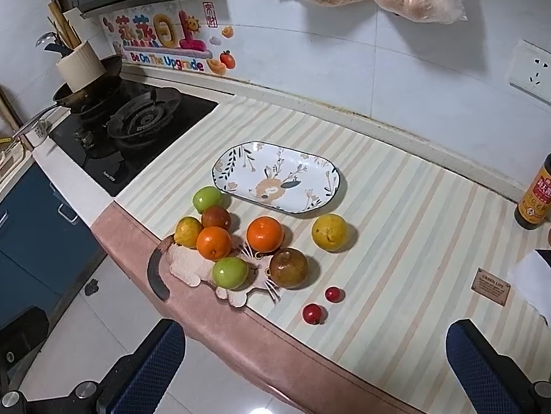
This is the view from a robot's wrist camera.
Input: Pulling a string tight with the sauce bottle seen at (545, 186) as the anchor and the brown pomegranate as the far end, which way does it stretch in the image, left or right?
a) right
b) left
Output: b) left
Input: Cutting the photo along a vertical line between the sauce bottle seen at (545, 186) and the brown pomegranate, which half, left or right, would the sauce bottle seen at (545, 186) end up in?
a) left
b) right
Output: b) right
